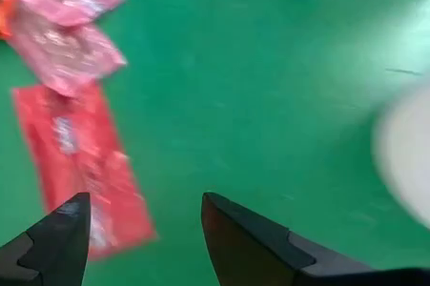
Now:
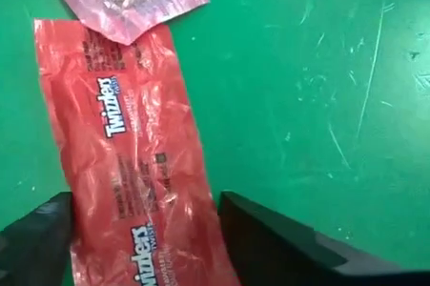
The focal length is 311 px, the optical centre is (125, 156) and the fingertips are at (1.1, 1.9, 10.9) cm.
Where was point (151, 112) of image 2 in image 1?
[90, 135]
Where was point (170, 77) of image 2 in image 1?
[102, 113]
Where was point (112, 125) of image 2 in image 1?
[66, 146]
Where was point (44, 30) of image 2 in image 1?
[19, 94]
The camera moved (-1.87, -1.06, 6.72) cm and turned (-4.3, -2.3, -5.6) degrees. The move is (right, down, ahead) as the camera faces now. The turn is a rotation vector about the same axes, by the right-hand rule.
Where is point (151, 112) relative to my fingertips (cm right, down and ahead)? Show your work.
Same point in image 1: (90, 135)
Lens distortion: small
With the camera's turn undone = (90, 135) rotated by (4.3, 2.3, 5.6) degrees = (106, 109)
Disparity in x = 106 - 151 = -45 px
Pixels from centre = 106 - 125 = -19 px
Depth = (focal length * move right - pixels from centre * move ahead) / disparity = (311 * (-1.87) - (-19) * 6.72) / (-45) = (-581.57 - (-127.68)) / (-45) = -453.89 / (-45) = 10.1 cm
Right of the camera = (x - centre x) * depth / focal length = (151 - 125) * 10.1 / 311 = 0.8 cm
Down from the camera = (y - centre y) * depth / focal length = (112 - 156) * 10.1 / 311 = -1.4 cm
Offset = (right, down, depth) - fingertips = (0.8, -1.4, 10.1) - (1.1, 1.9, 10.9) = (-0.3, -3.3, -0.8) cm
If I closed now, would that point be between the fingertips? no
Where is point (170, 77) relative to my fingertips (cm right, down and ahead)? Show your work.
Same point in image 1: (102, 113)
Lens distortion: small
With the camera's turn undone = (102, 113) rotated by (4.3, 2.3, 5.6) degrees = (120, 88)
Disparity in x = 120 - 170 = -50 px
Pixels from centre = 120 - 125 = -5 px
Depth = (focal length * move right - pixels from centre * move ahead) / disparity = (311 * (-1.87) - (-5) * 6.72) / (-50) = (-581.57 - (-33.6)) / (-50) = -547.97 / (-50) = 11.0 cm
Right of the camera = (x - centre x) * depth / focal length = (170 - 125) * 11.0 / 311 = 1.6 cm
Down from the camera = (y - centre y) * depth / focal length = (77 - 156) * 11.0 / 311 = -2.8 cm
Offset = (right, down, depth) - fingertips = (1.6, -2.8, 11.0) - (1.1, 1.9, 10.9) = (0.5, -4.7, 0.1) cm
If I closed now, would that point be between the fingertips? no
